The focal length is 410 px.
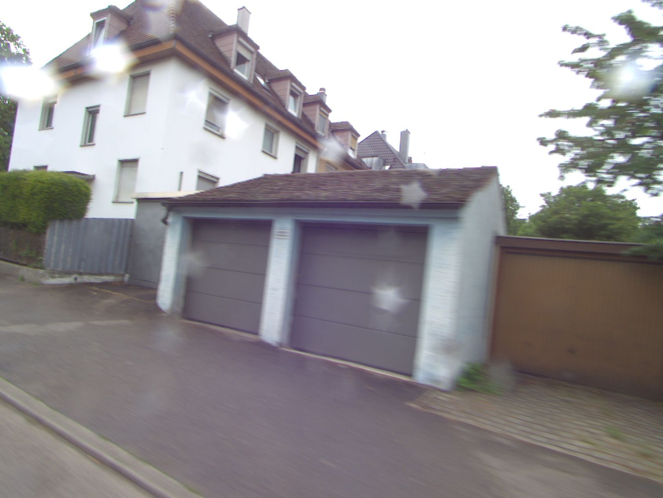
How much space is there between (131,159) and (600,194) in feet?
57.5

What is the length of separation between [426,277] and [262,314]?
308 centimetres

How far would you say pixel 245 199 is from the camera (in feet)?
25.5

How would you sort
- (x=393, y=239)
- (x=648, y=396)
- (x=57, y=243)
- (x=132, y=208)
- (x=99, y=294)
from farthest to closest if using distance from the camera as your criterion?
(x=132, y=208), (x=57, y=243), (x=99, y=294), (x=648, y=396), (x=393, y=239)

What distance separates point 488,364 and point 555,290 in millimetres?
1860

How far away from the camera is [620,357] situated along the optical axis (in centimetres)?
734

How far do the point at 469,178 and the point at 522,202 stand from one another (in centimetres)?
2730

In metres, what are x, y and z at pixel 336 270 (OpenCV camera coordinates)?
(0.07, 0.35, 6.87)

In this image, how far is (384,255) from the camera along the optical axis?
6495mm

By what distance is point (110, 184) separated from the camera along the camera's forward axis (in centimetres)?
1381

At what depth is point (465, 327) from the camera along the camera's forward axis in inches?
250

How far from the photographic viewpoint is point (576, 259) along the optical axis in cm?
781

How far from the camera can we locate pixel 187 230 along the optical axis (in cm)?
850

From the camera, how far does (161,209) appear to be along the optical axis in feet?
33.4

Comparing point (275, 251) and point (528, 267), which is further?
point (528, 267)

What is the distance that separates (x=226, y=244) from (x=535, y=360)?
6.39 meters

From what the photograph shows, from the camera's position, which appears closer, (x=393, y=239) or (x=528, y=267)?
(x=393, y=239)

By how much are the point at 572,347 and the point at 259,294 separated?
586 centimetres

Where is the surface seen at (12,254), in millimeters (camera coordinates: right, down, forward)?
(-7809, 130, 9704)

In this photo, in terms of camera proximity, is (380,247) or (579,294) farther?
(579,294)

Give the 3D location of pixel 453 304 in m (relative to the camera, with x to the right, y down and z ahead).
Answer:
(1.67, 0.73, 5.65)

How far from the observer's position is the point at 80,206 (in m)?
9.45

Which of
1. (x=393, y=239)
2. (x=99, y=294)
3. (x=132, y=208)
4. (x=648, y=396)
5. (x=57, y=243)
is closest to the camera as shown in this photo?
(x=393, y=239)
